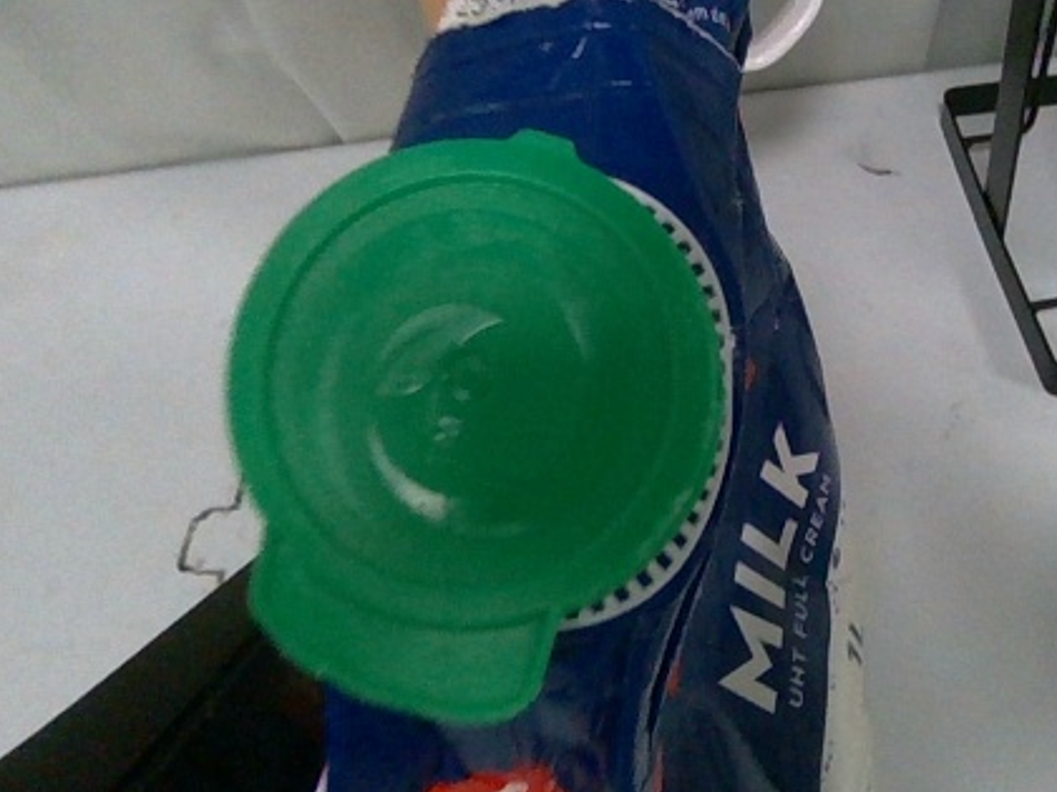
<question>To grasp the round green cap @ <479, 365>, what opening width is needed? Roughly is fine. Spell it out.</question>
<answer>Twenty-nine millimetres</answer>
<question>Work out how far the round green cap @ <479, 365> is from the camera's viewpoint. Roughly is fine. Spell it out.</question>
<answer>Fifty-eight millimetres</answer>
